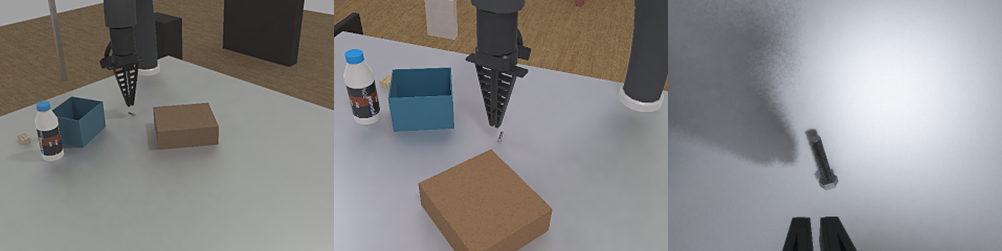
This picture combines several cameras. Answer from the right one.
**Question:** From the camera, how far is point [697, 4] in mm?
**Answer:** Roughly 109 mm.

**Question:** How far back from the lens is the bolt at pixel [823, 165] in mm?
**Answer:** Approximately 142 mm.

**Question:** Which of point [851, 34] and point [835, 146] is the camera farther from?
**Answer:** That's point [835, 146].

